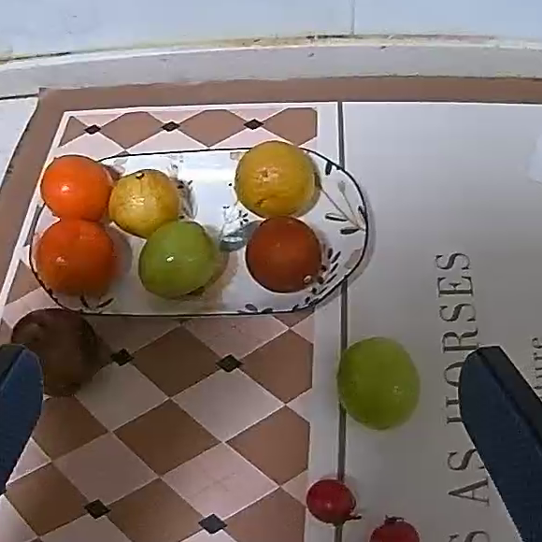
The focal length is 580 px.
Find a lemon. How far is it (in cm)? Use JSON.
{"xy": [276, 177], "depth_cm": 42.6}
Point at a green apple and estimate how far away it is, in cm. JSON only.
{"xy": [374, 378], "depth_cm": 33.9}
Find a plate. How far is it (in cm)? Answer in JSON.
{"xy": [203, 177], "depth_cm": 49.7}
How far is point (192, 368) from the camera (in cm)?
40.4
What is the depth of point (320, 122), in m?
0.54
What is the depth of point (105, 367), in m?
0.41
